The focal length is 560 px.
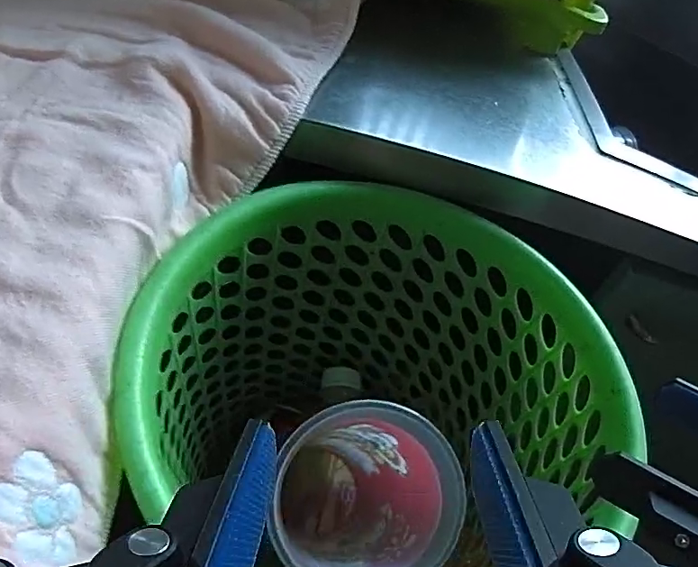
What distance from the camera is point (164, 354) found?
255 mm

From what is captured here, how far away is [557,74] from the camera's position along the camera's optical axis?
462 millimetres

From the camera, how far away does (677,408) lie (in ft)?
0.662

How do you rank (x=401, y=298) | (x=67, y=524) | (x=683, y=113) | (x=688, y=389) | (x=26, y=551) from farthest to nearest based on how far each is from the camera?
(x=683, y=113) > (x=401, y=298) > (x=688, y=389) > (x=67, y=524) > (x=26, y=551)

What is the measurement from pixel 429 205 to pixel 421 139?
4.1 cm

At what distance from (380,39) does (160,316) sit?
28.2 centimetres

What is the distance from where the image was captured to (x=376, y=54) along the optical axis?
385 mm

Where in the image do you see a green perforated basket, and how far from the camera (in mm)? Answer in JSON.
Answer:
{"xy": [154, 326], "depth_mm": 238}

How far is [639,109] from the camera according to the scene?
765mm

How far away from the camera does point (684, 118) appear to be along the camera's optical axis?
0.759 metres

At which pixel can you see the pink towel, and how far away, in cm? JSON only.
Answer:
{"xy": [10, 119], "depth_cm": 24.2}

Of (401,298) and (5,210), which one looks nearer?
(5,210)

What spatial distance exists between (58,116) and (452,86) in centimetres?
26.7

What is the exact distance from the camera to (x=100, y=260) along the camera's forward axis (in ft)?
0.690

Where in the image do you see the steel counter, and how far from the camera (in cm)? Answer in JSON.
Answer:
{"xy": [460, 110], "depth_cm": 36.5}

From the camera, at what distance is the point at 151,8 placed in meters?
0.329

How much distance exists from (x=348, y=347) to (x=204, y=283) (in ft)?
0.537

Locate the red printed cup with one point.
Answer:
(370, 507)

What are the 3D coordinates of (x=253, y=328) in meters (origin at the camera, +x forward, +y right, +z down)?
(0.364, -0.063, 0.030)

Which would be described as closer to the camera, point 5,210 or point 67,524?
point 67,524

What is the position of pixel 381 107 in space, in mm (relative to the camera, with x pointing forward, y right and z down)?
(340, 20, -111)
